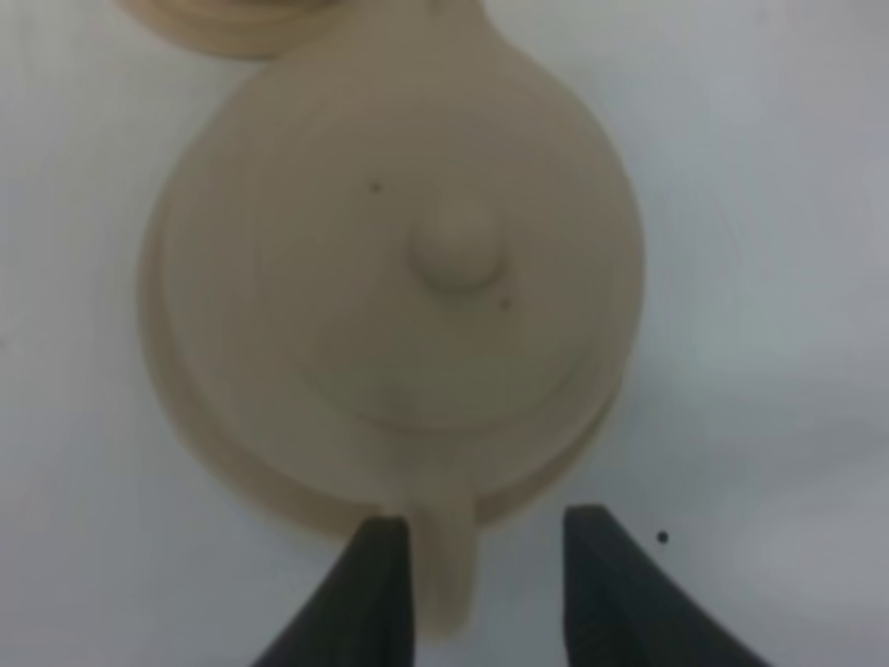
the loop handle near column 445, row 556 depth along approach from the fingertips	6.6 cm.
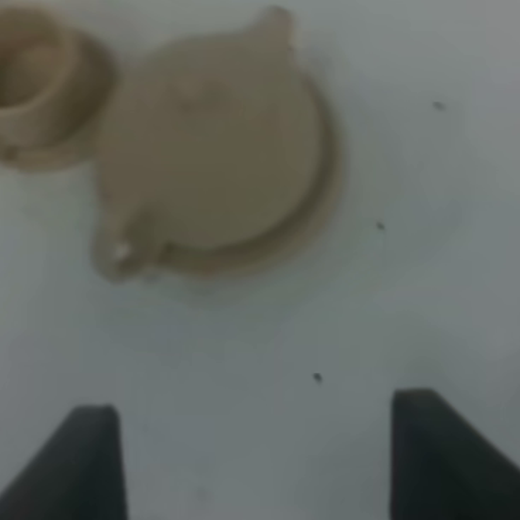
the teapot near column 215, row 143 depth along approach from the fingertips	20.7 cm.
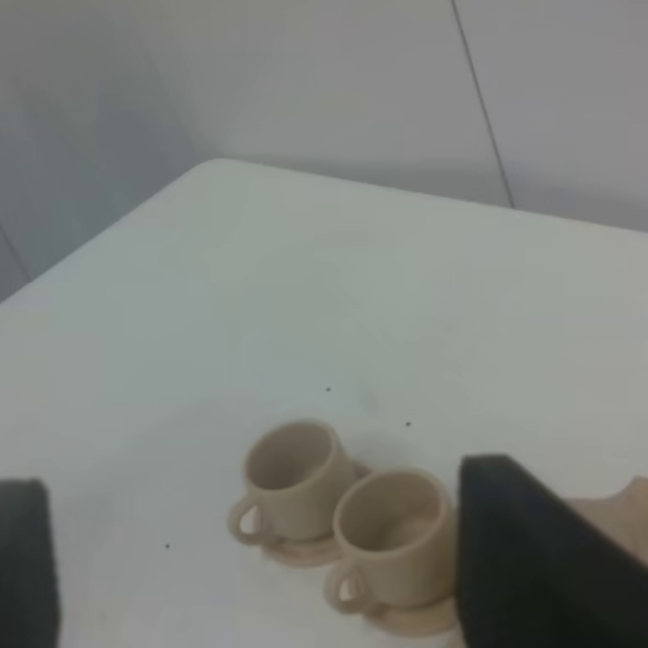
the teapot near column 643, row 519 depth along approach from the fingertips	25.6 cm.
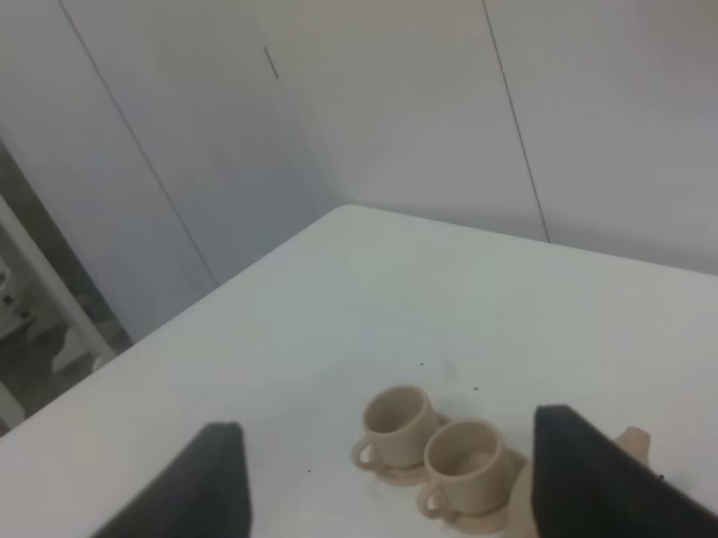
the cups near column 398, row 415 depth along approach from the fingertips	35.3 cm.
